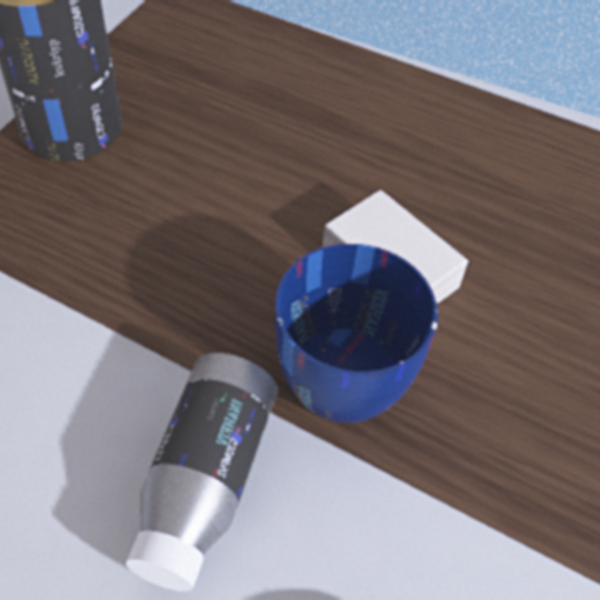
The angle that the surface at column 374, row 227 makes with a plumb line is 90°.
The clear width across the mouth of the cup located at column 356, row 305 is 0.072 m.
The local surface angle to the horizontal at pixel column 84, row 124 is 90°.
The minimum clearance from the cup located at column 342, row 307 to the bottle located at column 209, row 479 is 0.007 m.
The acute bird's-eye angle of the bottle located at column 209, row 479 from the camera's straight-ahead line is 12°.
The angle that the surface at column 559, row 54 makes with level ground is 90°.
